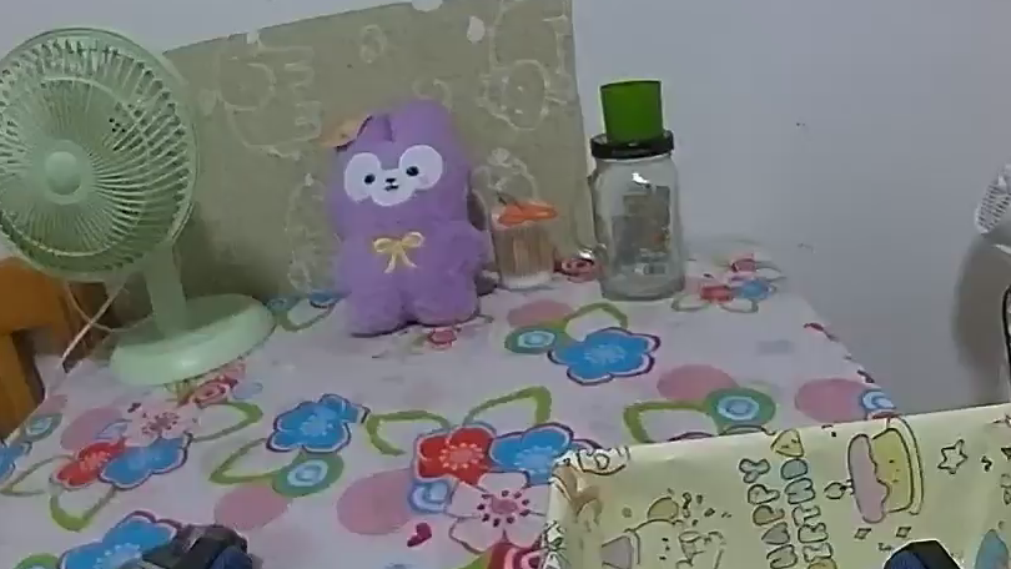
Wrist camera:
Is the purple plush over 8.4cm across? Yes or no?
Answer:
Yes
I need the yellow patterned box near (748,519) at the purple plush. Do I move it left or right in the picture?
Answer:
Left
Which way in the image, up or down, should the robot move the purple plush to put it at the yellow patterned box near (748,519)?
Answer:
Down
